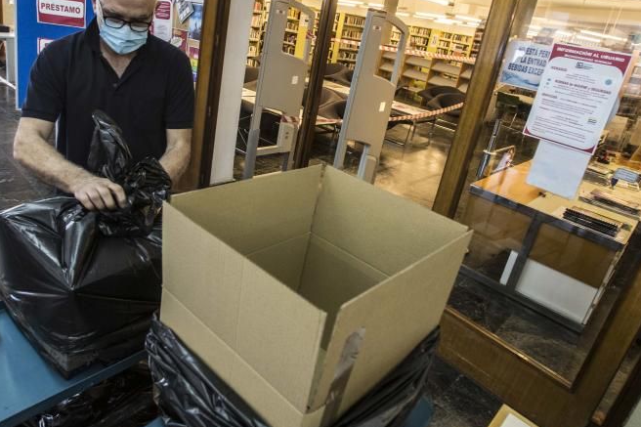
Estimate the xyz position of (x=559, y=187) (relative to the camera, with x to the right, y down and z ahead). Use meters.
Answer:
(1.02, -0.13, 1.99)

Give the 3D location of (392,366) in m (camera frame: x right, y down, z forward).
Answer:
(0.12, 0.27, 0.82)

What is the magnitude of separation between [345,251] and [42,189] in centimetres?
330

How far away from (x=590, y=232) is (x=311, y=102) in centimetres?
192

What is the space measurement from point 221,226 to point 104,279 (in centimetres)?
30

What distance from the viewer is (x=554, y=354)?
287 cm

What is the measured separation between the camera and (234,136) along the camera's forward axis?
4.03 metres

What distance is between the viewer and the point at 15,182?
11.2 feet

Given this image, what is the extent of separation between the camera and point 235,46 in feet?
11.8

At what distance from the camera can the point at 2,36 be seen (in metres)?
5.05

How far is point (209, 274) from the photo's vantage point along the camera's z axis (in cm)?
69

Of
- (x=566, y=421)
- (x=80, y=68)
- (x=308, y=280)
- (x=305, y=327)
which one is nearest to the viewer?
(x=305, y=327)

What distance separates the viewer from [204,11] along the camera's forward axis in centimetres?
316

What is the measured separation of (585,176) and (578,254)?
112 cm

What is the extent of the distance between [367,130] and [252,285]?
2690 millimetres

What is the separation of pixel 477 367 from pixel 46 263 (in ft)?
7.16

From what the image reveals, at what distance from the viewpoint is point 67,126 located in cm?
154

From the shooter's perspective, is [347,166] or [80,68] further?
[347,166]

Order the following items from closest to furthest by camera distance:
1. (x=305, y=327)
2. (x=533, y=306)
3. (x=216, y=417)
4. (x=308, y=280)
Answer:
(x=305, y=327)
(x=216, y=417)
(x=308, y=280)
(x=533, y=306)

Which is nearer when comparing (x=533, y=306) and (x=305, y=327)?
(x=305, y=327)

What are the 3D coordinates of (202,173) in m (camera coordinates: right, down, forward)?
(-1.12, -0.38, 3.93)

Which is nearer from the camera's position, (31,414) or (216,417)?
(216,417)

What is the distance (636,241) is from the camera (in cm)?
385
